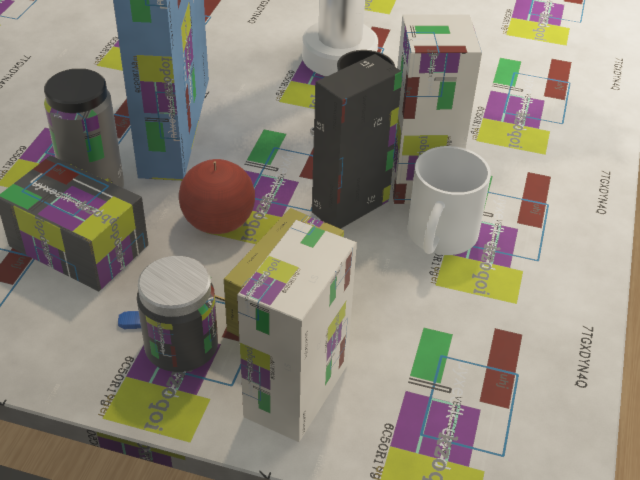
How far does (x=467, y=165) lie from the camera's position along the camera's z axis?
1024 millimetres

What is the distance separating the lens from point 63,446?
6.173ft

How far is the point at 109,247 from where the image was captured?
0.953 metres

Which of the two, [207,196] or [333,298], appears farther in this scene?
[207,196]

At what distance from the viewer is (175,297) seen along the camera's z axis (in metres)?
0.838

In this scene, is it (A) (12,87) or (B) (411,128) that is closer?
(B) (411,128)

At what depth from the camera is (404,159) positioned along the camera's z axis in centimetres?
103.2

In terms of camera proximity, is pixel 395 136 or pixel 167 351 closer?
pixel 167 351

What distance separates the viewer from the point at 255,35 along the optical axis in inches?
52.26

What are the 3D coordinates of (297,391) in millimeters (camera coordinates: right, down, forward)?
(-19, 128, 793)

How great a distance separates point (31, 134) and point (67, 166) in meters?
0.182

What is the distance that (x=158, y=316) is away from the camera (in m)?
0.843

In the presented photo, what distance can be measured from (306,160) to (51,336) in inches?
14.76

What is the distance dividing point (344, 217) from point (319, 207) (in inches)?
1.21

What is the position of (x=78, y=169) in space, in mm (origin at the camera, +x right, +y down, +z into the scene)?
(-256, -75, 997)

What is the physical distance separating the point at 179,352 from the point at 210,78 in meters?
0.495

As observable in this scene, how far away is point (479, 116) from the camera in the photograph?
120.5 cm
